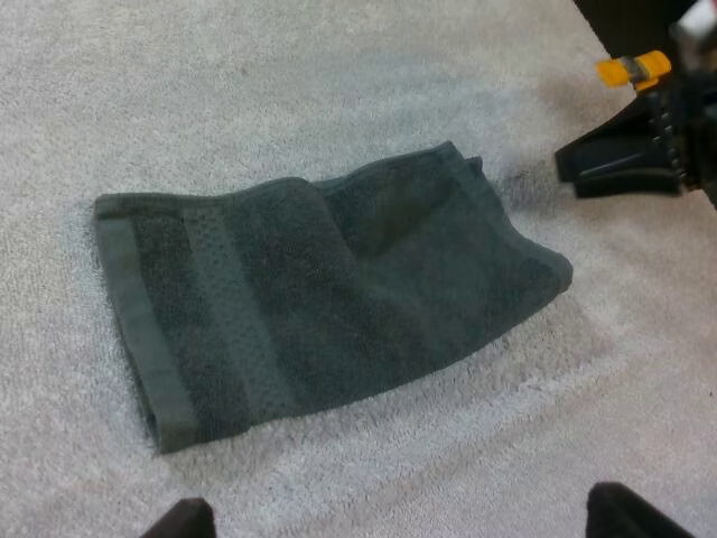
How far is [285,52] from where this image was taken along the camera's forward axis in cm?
46.4

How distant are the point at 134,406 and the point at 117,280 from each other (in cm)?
6.1

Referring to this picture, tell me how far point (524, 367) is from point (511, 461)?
62 mm

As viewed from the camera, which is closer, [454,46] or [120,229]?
[120,229]

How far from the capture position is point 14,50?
370 mm

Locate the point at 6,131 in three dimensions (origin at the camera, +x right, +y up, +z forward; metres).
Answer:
(-0.184, 0.075, 0.344)

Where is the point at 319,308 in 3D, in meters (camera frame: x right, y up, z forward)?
(-0.029, -0.015, 0.368)

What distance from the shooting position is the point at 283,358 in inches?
13.53

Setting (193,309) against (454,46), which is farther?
(454,46)

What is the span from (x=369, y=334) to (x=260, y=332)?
0.062 metres

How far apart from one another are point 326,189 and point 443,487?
18.4 centimetres

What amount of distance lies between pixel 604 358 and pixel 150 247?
11.57 inches

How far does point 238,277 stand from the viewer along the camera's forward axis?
0.355 meters

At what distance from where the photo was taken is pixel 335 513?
323 millimetres

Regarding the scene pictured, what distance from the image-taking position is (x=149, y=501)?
290mm

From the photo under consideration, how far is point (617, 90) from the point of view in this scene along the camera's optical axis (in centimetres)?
63.7

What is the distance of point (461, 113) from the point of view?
1.686ft

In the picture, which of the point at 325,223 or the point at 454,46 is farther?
the point at 454,46

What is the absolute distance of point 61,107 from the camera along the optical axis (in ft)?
1.197

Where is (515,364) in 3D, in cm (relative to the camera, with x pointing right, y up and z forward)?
(8.6, -5.1, 41.6)

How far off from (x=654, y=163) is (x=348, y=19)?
24.6 centimetres
